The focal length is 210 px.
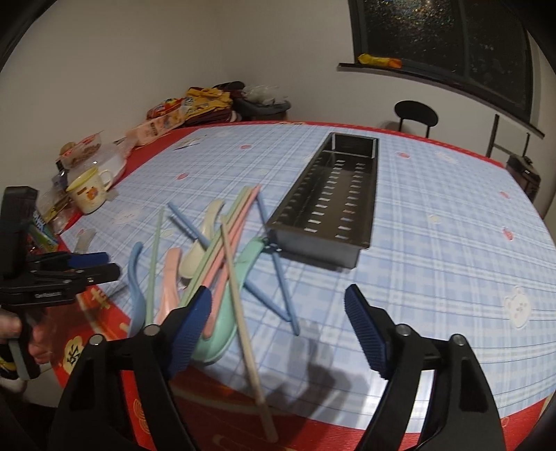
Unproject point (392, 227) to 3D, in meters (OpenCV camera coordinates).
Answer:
(0.142, -0.005, 0.234)

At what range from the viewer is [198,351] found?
135 millimetres

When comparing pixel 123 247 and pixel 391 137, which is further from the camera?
pixel 391 137

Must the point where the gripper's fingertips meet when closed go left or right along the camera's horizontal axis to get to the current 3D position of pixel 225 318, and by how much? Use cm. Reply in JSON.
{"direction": "left", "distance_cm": 4.4}

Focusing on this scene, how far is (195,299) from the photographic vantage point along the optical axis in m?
0.092

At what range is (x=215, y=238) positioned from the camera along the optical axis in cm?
22.2

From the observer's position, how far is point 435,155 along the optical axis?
0.375 meters

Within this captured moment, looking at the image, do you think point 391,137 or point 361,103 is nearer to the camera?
point 391,137

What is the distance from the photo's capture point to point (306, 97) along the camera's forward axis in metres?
1.130

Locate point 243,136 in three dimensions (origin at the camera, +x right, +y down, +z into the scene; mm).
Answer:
(-91, -257, 537)

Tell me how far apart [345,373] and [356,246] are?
0.104m

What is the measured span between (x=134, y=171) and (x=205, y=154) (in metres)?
0.239

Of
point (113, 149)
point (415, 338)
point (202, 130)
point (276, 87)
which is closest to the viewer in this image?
point (415, 338)

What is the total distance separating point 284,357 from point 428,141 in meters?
0.612

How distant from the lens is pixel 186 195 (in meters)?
0.342

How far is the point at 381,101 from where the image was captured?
968 millimetres

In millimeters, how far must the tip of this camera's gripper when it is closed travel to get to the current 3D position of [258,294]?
66

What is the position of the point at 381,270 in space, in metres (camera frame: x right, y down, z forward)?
(0.105, 0.040, 0.193)

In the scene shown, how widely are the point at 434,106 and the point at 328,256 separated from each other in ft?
4.272

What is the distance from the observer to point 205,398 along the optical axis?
12.3 centimetres

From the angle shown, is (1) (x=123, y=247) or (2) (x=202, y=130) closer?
(1) (x=123, y=247)

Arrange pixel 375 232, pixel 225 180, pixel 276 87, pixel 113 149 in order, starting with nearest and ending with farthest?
pixel 375 232, pixel 225 180, pixel 113 149, pixel 276 87

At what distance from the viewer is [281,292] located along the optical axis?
192 millimetres

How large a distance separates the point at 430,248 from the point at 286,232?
171 millimetres

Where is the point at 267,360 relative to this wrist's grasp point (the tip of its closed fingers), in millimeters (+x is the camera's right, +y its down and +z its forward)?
(-9, 66, 17)

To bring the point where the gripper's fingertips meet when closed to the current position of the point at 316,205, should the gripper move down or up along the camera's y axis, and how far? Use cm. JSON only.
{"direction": "up", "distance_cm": 6.9}

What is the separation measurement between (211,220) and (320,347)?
187 mm
